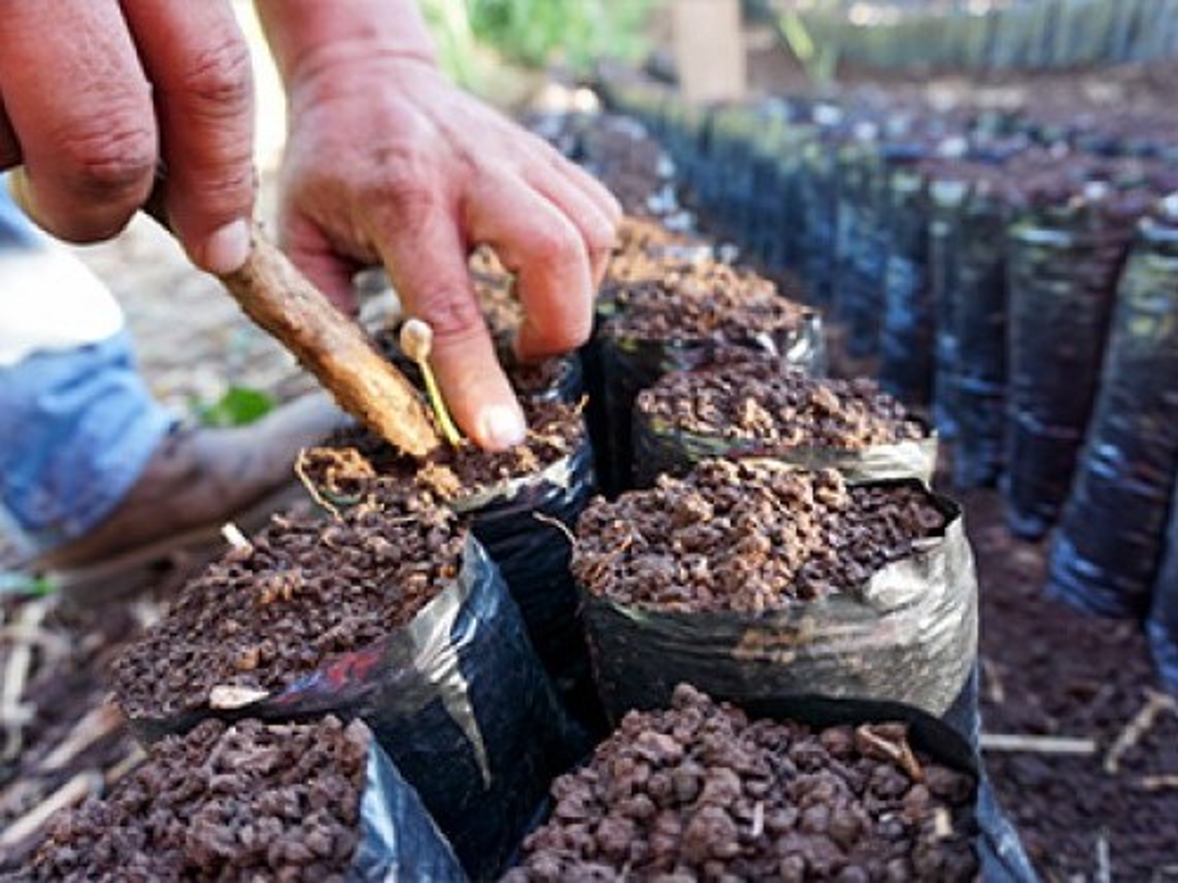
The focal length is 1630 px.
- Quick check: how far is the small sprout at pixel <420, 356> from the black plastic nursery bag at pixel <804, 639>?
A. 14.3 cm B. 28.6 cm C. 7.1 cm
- A
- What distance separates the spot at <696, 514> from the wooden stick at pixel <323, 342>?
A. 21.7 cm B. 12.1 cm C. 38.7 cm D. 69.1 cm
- B
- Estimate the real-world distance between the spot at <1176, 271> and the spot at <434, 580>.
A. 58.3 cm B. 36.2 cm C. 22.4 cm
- B
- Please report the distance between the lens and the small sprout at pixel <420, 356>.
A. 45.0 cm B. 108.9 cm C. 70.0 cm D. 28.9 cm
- A
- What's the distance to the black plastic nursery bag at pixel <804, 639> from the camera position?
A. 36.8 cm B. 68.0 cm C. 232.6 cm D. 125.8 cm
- A
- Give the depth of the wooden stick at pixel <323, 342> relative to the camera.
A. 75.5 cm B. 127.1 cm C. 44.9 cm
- C
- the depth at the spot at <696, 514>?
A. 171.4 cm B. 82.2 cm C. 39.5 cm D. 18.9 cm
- C
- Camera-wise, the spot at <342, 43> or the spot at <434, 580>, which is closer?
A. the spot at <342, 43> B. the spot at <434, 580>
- B
